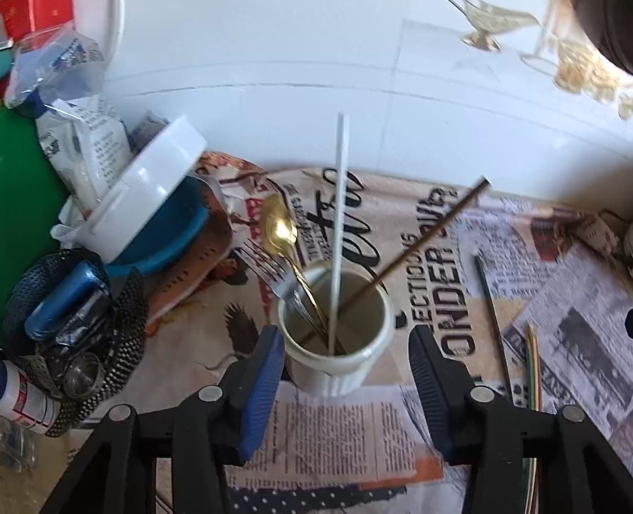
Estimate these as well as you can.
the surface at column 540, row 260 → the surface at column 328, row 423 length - 38 cm.
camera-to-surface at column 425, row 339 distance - 10 cm.
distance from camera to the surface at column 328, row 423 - 26 cm.
